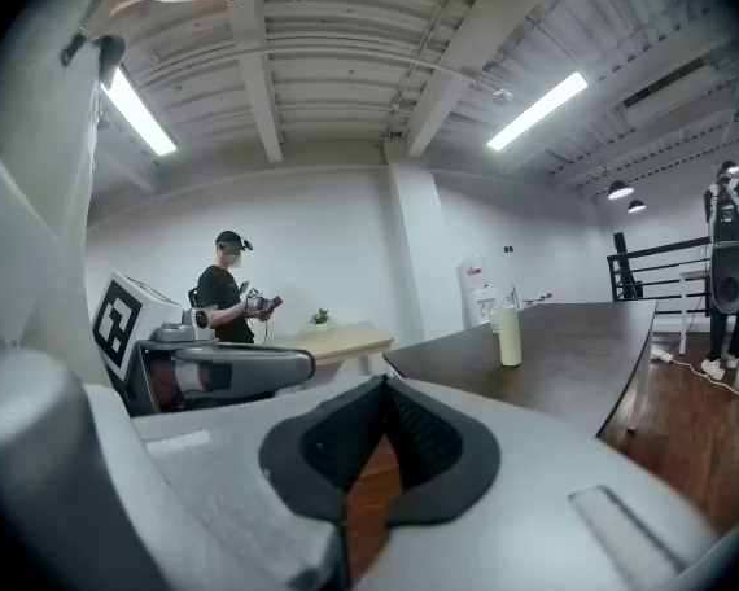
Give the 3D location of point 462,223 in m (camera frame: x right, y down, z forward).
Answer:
(1.267, -0.985, 2.413)

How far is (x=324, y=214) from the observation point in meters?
2.051

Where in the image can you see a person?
(230, 294)

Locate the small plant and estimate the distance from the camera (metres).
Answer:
(320, 318), 1.825 metres

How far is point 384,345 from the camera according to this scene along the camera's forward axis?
3.726 ft

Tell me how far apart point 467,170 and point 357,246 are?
207.4cm

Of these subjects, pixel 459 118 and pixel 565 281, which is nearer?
pixel 459 118

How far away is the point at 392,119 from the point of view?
176.8cm

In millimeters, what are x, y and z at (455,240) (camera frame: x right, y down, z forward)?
(1135, -726, 2381)

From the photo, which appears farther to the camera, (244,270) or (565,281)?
(565,281)

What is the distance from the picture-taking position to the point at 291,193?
1969 mm

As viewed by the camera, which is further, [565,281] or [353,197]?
[565,281]

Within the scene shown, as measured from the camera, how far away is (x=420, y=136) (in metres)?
1.696

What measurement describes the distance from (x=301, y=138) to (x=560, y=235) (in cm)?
493.3

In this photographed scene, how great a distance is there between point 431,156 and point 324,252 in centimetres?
197.1

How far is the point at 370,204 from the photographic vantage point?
85.38 inches

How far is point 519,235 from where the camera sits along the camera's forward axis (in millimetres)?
2638

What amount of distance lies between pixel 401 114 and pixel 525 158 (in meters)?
2.109

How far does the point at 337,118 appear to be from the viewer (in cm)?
168.1
